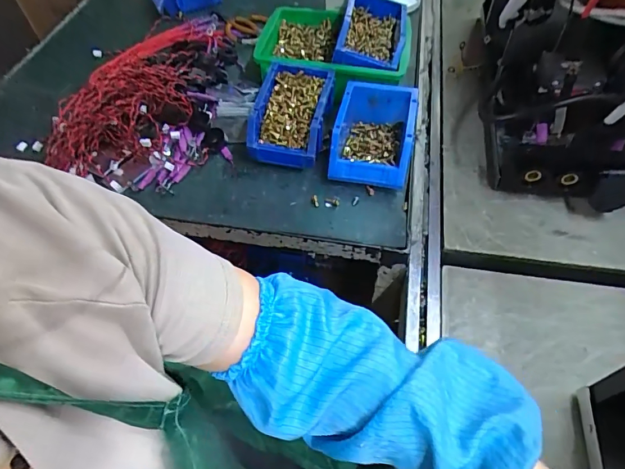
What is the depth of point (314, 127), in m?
0.59
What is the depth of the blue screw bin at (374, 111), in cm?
59.9
